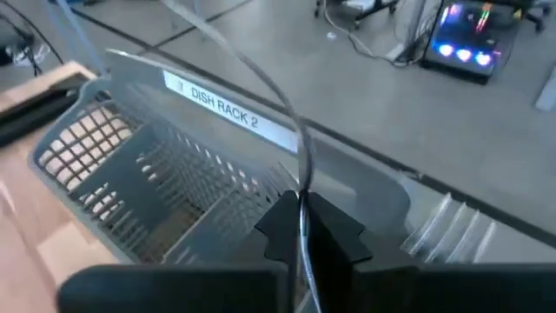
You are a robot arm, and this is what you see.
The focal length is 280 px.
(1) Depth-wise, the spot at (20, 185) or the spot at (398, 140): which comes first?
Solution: The spot at (20, 185)
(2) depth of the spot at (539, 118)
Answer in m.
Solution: 1.79m
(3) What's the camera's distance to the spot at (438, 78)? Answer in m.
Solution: 2.13m
